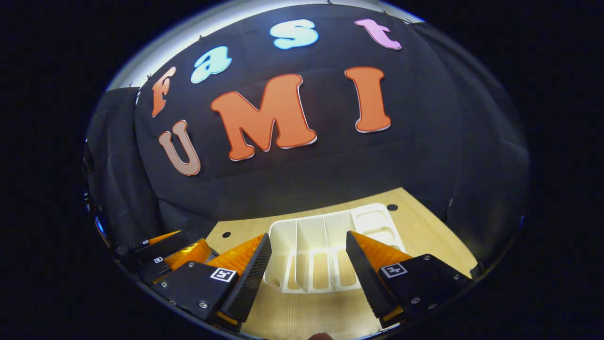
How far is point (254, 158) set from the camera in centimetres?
54.9

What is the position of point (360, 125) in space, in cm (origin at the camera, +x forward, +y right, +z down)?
(46.8, 19.6, -18.7)

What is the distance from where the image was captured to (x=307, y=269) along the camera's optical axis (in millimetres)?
393

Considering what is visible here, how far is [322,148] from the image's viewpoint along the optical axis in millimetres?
524

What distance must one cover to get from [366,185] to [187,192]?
0.895m

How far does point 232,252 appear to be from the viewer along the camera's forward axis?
0.101 metres

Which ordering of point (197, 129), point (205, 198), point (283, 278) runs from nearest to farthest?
1. point (283, 278)
2. point (197, 129)
3. point (205, 198)

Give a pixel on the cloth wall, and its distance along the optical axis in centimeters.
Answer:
(306, 179), 60.3 centimeters

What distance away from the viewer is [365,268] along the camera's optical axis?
0.265 feet

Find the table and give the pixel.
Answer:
(302, 311)

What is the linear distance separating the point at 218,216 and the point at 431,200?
49.13 inches

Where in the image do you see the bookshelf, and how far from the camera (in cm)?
(326,236), 41.7 cm

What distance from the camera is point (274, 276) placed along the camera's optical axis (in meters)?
0.318

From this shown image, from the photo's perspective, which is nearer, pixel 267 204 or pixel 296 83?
pixel 296 83

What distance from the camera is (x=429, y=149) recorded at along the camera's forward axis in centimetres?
49.9

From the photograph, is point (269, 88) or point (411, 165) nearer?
point (269, 88)

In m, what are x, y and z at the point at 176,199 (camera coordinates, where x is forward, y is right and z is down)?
(0.646, -0.748, 0.168)

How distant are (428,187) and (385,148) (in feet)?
1.374

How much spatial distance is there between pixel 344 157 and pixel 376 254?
1.578 feet

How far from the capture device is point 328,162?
556mm
